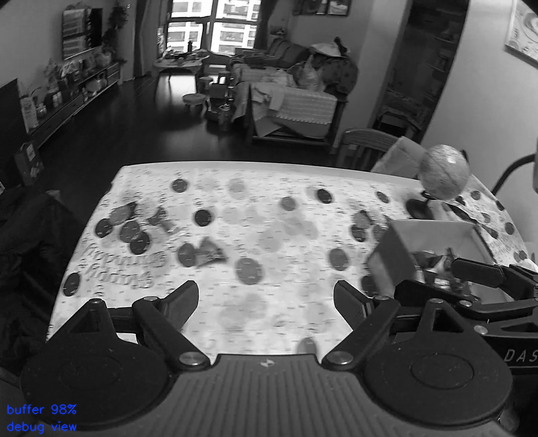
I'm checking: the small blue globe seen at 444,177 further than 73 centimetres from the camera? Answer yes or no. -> No.
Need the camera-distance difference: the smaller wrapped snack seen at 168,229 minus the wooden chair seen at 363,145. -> Approx. -51.2 centimetres.
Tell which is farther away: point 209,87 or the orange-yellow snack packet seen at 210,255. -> Point 209,87.
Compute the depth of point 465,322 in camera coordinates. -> Approx. 6.6 centimetres.
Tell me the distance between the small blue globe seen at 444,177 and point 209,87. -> Approx. 308.7 centimetres.
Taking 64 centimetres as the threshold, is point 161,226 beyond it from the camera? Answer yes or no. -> No.
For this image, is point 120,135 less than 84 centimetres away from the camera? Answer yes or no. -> No.
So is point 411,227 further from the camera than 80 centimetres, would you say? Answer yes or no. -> No.
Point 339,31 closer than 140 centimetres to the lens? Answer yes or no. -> No.
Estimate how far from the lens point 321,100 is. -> Approx. 184.4 centimetres.
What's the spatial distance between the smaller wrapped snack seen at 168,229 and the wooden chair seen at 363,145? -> Approx. 83.6 centimetres.
